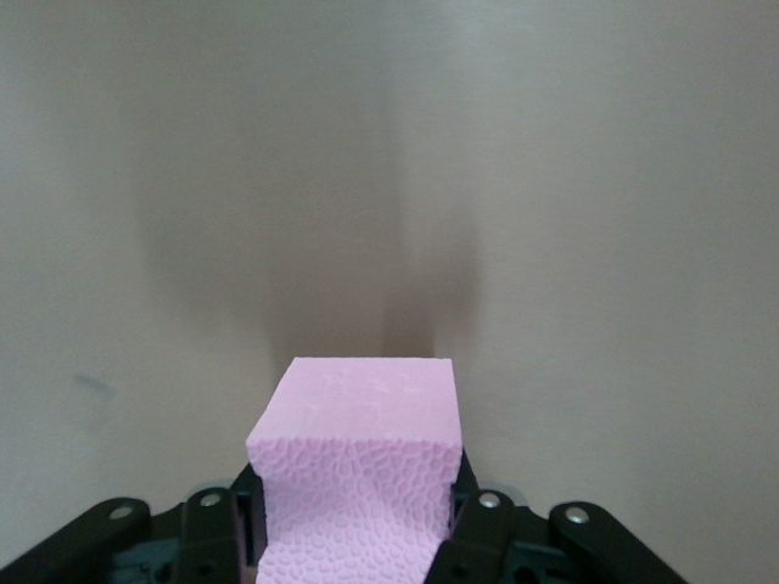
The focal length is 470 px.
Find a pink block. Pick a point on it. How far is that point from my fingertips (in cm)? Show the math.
Where the fingertips would meet: pixel (363, 475), depth ≈ 16.4 cm
Pink block: pixel (356, 443), depth ≈ 11.7 cm
Ahead = object depth - fingertip depth = 11.7 - 16.4 = -4.7 cm
Right of the fingertips ≈ 0.1 cm
Down from the fingertips ≈ -2.6 cm
Total distance = sqrt(ahead^2 + right^2 + down^2) = sqrt((-4.7)^2 + 0.1^2 + (-2.6)^2) = 5.4 cm
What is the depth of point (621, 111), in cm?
18.8
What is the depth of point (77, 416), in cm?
22.0
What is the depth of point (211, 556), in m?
0.087
